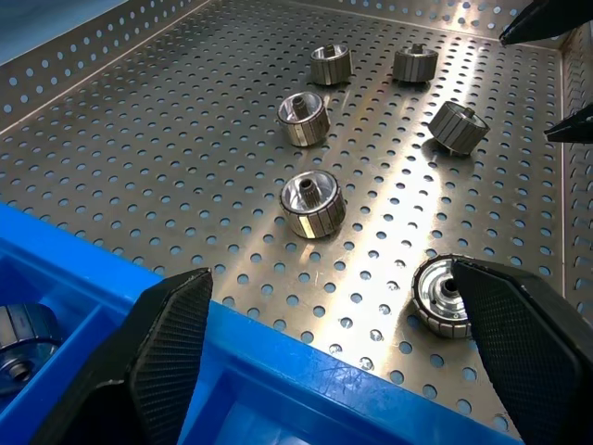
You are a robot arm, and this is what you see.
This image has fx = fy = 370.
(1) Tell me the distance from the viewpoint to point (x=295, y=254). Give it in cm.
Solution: 21.8
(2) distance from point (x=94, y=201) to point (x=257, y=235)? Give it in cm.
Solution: 11.6
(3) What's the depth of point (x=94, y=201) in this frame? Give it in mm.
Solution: 245
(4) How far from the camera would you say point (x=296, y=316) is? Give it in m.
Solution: 0.193
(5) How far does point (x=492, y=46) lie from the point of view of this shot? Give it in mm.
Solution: 377
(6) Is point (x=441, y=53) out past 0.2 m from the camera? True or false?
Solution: True.
